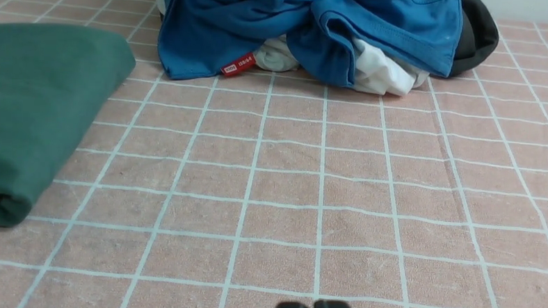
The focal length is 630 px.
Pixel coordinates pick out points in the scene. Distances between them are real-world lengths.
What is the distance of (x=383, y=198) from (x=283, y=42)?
0.201m

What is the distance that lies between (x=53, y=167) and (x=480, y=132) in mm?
325

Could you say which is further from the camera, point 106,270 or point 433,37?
point 433,37

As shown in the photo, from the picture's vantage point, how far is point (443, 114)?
0.531 m

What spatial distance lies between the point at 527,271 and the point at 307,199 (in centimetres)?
14.0

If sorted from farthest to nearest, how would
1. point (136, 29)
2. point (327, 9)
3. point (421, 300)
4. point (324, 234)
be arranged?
point (136, 29)
point (327, 9)
point (324, 234)
point (421, 300)

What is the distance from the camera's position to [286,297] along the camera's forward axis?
0.331 m

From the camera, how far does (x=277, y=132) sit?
1.586 ft

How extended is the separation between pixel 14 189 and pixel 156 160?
0.108 m

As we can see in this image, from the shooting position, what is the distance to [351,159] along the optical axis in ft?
1.498

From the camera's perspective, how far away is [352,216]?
397 mm

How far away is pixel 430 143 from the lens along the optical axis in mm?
486

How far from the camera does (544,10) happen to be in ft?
2.425

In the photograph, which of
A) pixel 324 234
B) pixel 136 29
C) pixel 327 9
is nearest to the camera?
pixel 324 234

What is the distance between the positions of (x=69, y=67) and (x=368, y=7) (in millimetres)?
250

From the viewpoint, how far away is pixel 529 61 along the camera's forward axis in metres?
0.649

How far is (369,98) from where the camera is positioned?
548mm

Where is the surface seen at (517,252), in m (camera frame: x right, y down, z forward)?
(0.148, 0.060, 0.379)

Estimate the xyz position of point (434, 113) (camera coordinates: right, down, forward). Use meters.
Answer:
(0.136, -0.034, 0.533)

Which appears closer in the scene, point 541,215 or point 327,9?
point 541,215

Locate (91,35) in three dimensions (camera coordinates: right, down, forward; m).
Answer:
(-0.140, -0.091, 0.497)

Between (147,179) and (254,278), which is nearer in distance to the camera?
(254,278)

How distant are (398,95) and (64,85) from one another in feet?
0.901
